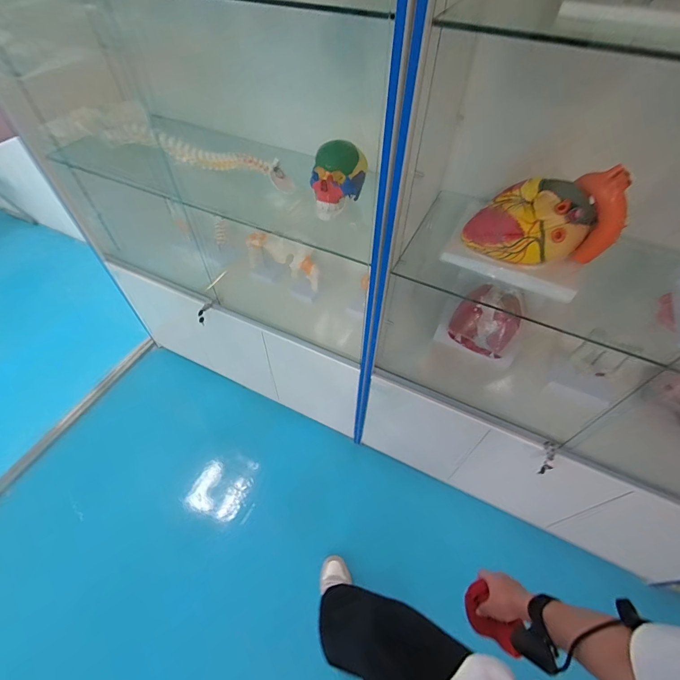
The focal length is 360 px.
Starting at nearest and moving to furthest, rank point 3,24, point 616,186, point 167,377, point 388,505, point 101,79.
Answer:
point 616,186, point 3,24, point 101,79, point 388,505, point 167,377

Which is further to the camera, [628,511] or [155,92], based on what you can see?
[155,92]

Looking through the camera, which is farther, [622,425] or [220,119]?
[220,119]

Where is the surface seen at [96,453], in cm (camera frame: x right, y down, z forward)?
(-109.3, 50.9, 161.6)

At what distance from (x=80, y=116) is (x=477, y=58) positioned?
120.1 centimetres

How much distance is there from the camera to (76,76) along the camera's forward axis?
1.110m

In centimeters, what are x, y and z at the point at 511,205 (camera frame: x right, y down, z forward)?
(34.4, -27.1, 72.3)

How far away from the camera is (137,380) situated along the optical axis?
1.749 metres

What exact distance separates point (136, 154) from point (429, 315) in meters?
1.141

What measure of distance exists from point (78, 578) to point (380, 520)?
51.58 inches

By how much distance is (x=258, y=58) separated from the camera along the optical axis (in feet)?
3.809

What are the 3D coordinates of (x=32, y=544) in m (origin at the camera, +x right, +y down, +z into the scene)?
(-1.310, 0.872, 1.536)

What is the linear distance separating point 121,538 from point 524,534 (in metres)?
1.698

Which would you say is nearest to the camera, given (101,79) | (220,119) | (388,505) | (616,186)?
(616,186)

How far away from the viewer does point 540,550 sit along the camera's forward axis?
51.91 inches

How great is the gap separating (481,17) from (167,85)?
104.5 centimetres

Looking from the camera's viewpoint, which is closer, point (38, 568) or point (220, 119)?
point (220, 119)

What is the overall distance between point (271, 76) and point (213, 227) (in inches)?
21.57

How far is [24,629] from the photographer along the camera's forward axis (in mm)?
1454

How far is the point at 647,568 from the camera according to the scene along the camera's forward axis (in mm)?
1204

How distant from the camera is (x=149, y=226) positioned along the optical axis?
1.389 metres

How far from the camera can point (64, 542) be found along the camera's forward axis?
5.058 ft

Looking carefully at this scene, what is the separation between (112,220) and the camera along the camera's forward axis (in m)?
1.347
